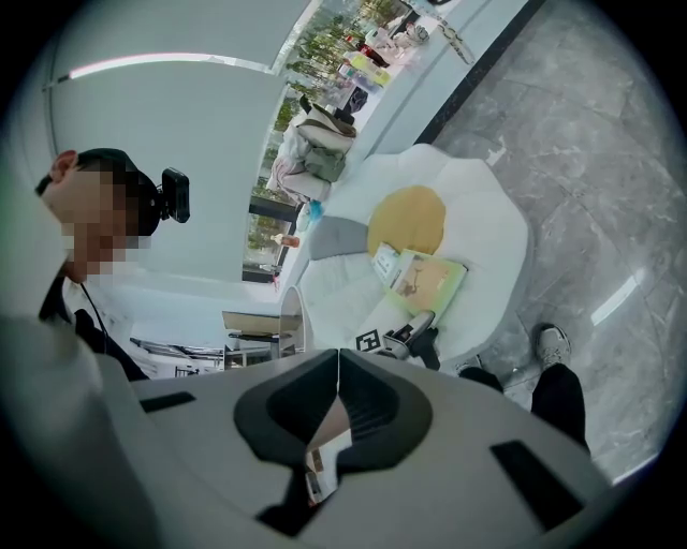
Measured from the camera, the closer of the spot at pixel (202,292) and the book at (429,282) is the book at (429,282).
The z-distance from the camera to the spot at pixel (323,193) is 811 mm.
Relative to the camera, the spot at pixel (292,329) sits at a depth of 1127 mm.
Weighing the spot at pixel (279,273) against the spot at pixel (221,211) for camera distance, the nearer is the spot at pixel (221,211).
From the viewpoint of this photo, the spot at pixel (256,189) is 1070 mm away.
The camera's distance to the spot at pixel (463,175) comes out to 377 mm.
